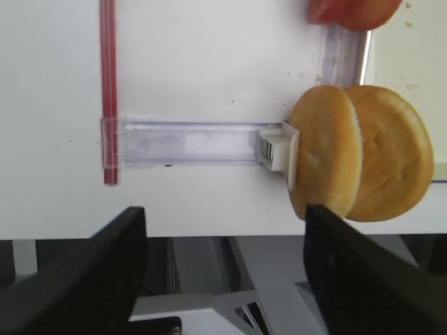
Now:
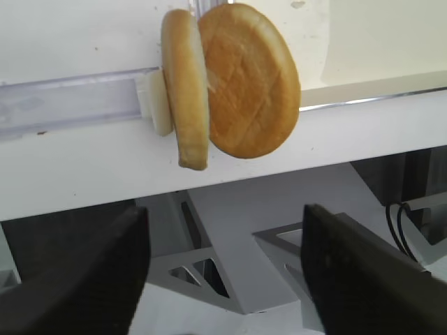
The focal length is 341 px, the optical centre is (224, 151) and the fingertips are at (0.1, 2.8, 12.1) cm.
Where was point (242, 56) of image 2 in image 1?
[378, 132]
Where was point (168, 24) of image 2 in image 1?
[322, 98]
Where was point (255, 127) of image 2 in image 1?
[378, 196]
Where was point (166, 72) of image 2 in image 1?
[310, 137]
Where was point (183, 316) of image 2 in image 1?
out of view
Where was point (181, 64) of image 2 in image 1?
[345, 138]
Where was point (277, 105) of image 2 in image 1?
[409, 182]
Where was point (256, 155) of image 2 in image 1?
[370, 220]
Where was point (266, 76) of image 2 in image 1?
[402, 155]
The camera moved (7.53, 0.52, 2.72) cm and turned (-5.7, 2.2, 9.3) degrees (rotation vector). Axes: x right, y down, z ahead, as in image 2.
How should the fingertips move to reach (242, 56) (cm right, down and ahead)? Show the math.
Match in image 1: (378, 132)
Lens distortion: small
With the camera's turn undone = (378, 132) rotated by (5.7, -2.2, -9.3) degrees = (357, 75)
Parallax in x = 357 − 242 = 115 px
Pixels from centre = 357 − 224 = 133 px
Depth = (focal length × move right − pixels from centre × move ahead) / parallax = (341 × 7.53 − 133 × 2.72) / 115 = (2567.73 − 361.76) / 115 = 2205.97 / 115 = 19.2 cm
Right of the camera = (x − centre x) × depth / focal length = (242 − 224) × 19.2 / 341 = 1.0 cm
Down from the camera = (y − centre y) × depth / focal length = (56 − 151) × 19.2 / 341 = -5.3 cm
Offset = (right, down, depth) − fingertips = (1.0, -5.3, 19.2) − (0.1, 2.8, 12.1) = (0.9, -8.1, 7.1) cm
Is that point where the fingertips would close? no
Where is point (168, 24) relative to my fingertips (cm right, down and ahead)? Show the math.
Match in image 1: (322, 98)
Lens distortion: small
With the camera's turn undone = (322, 98) rotated by (5.7, -2.2, -9.3) degrees = (297, 49)
Parallax in x = 297 − 168 = 129 px
Pixels from centre = 297 − 224 = 73 px
Depth = (focal length × move right − pixels from centre × move ahead) / parallax = (341 × 7.53 − 73 × 2.72) / 129 = (2567.73 − 198.56) / 129 = 2369.17 / 129 = 18.4 cm
Right of the camera = (x − centre x) × depth / focal length = (168 − 224) × 18.4 / 341 = -3.0 cm
Down from the camera = (y − centre y) × depth / focal length = (24 − 151) × 18.4 / 341 = -6.9 cm
Offset = (right, down, depth) − fingertips = (-3.0, -6.9, 18.4) − (0.1, 2.8, 12.1) = (-3.1, -9.7, 6.3) cm
Is that point where the fingertips would close? no
